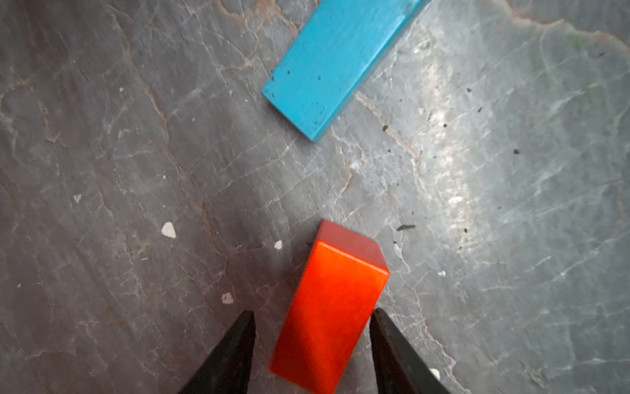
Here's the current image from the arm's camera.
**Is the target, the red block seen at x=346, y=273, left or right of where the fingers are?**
Right.

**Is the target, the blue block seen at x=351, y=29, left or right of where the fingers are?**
Right.

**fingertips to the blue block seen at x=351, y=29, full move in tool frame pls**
0.6 inches to the right, 4.0 inches up, 1.5 inches forward.

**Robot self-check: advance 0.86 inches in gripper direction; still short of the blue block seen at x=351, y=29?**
Yes.

